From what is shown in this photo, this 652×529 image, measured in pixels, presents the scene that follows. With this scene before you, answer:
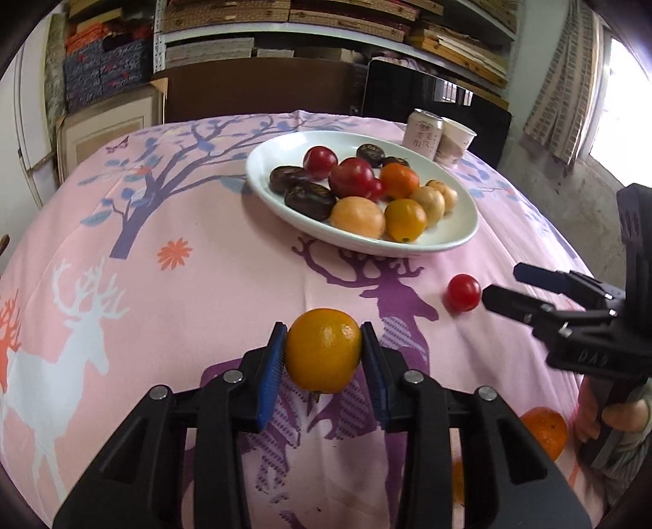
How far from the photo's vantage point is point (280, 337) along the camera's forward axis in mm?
102

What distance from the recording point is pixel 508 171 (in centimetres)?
121.9

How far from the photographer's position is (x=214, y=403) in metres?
0.060

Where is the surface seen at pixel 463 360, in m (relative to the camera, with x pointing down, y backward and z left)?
(0.066, -0.150, -0.100)

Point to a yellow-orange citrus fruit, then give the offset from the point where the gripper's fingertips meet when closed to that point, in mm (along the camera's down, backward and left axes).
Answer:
(323, 350), offset (-1, 33, -1)

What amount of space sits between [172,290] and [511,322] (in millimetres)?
283

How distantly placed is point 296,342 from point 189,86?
1166 millimetres

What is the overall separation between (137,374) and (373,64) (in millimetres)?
1195

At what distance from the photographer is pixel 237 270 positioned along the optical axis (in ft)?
0.584

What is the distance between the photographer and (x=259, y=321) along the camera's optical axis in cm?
15.4

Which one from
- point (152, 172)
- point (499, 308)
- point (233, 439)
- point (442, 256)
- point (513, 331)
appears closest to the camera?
point (233, 439)

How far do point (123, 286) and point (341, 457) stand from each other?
19.2 cm

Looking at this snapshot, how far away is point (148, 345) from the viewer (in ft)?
0.416

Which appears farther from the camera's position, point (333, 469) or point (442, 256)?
point (442, 256)

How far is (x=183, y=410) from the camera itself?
2.34 inches

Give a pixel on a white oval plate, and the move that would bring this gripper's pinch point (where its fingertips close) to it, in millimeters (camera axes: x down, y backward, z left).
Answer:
(281,148), offset (-185, -156, 51)

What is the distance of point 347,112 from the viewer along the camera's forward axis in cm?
100.4

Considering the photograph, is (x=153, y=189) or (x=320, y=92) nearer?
(x=153, y=189)

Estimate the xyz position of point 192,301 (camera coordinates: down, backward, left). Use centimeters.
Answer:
(2.3, -15.5, 8.9)
